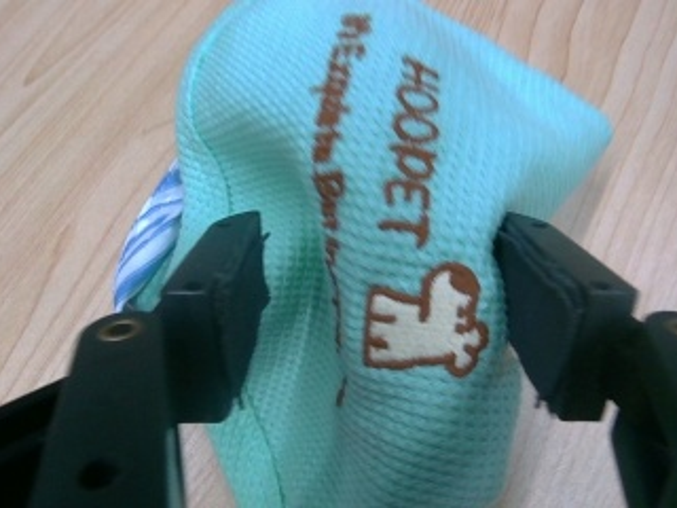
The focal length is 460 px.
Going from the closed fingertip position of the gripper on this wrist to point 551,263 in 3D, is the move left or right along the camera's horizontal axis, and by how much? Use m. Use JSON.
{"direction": "right", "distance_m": 0.026}

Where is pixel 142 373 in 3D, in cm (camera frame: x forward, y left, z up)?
(6.4, 2.7, -1.7)

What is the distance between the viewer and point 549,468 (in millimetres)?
125

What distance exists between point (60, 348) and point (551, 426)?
0.509 feet

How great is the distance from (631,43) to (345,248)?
0.498 ft

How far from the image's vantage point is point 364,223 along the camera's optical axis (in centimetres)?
8.9

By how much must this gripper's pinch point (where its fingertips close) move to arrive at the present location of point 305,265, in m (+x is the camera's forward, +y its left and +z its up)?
(0.002, 0.019, -0.001)

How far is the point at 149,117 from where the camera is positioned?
0.179 meters

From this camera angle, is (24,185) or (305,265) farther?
(24,185)

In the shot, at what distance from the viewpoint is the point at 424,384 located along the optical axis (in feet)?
0.285

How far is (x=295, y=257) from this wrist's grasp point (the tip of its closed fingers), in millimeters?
22

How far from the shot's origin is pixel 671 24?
0.167m

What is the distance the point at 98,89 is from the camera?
0.613 feet

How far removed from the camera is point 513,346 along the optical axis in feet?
0.293

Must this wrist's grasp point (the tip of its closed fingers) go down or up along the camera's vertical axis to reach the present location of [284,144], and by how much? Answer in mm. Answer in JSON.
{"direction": "up", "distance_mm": 26}

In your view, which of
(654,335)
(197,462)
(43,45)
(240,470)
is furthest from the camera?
(43,45)

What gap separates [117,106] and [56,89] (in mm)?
31

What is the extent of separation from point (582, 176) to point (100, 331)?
0.398 ft

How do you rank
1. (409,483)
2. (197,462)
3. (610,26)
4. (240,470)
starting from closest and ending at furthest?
(409,483), (240,470), (197,462), (610,26)

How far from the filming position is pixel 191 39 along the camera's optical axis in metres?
0.189

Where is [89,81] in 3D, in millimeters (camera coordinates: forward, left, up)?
(189, 102, 71)

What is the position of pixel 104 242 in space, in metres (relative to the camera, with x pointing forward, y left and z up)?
(0.164, 0.083, 0.004)

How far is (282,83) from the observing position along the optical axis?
0.331 feet

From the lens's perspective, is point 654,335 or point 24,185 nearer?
point 654,335

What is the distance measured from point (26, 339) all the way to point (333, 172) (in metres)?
0.130

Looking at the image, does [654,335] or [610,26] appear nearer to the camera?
[654,335]

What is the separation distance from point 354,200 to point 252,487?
7.4 centimetres
